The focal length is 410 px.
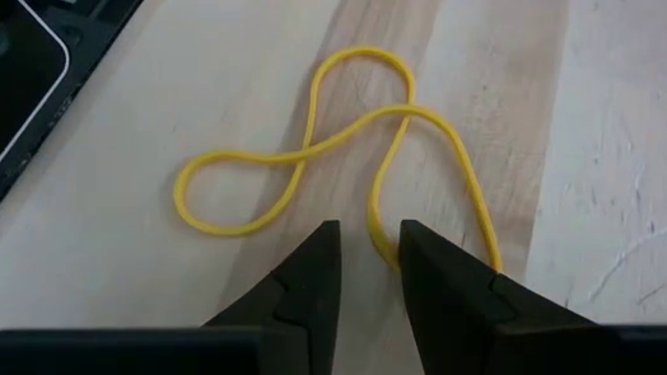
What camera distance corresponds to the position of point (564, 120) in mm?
120

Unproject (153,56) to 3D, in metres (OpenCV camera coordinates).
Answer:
(-0.056, -0.041, 0.128)

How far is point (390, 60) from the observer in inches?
4.97

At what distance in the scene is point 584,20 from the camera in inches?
5.21

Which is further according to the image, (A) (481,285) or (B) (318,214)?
(B) (318,214)

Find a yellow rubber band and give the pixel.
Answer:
(330,139)

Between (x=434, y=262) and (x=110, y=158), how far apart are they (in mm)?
92

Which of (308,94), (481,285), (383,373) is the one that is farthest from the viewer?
(308,94)

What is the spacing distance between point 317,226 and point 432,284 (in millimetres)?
39

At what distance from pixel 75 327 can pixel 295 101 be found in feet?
0.27

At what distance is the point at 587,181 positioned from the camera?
114 millimetres

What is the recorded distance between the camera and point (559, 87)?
0.12 metres

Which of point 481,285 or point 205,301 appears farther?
point 205,301

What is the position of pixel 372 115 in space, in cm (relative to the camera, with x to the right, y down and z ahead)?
(1.1, -2.1, 11.9)

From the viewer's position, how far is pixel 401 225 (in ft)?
0.34

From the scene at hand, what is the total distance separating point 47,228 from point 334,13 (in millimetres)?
104

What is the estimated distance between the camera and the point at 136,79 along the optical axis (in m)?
0.12

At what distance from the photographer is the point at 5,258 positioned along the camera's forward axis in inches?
4.21
